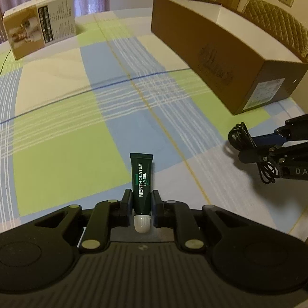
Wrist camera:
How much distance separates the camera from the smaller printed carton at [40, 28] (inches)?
It's roughly 11.1 in from the lens.
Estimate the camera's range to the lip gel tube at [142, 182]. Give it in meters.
That's 0.163 m.
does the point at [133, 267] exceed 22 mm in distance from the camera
Yes
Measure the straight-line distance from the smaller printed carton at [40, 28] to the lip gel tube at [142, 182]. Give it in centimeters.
Close to 44.3 cm.
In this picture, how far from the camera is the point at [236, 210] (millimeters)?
The point at [236, 210] sits about 197 mm away.
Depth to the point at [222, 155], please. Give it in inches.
Its depth is about 9.2 in.
